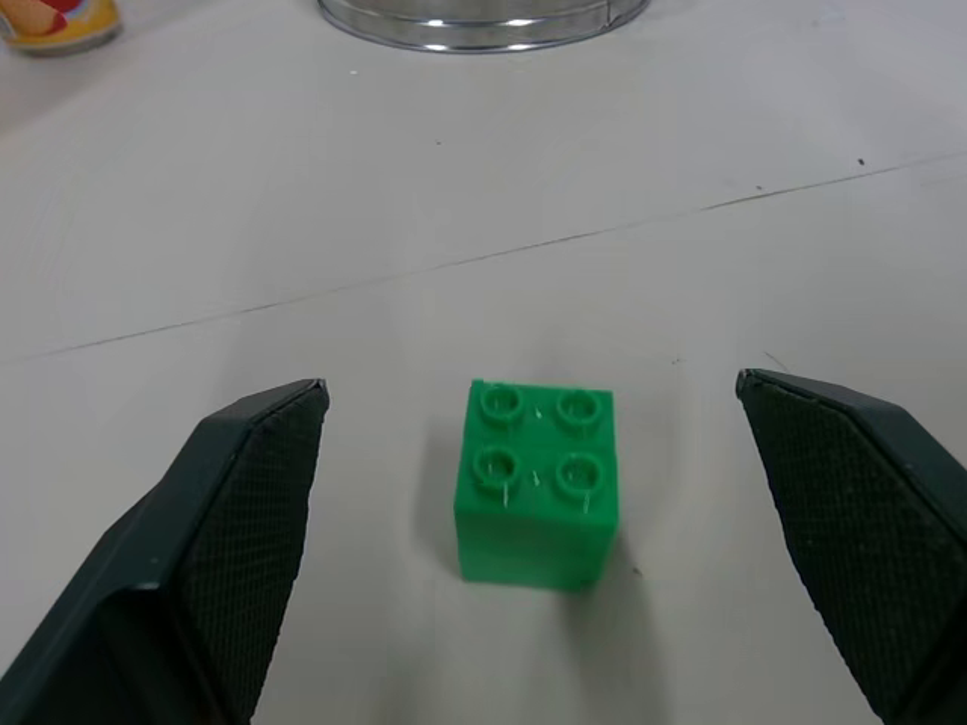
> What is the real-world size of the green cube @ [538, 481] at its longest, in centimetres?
4.9 cm
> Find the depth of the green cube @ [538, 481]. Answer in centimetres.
12.2 cm
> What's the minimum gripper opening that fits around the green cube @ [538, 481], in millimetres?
32 mm
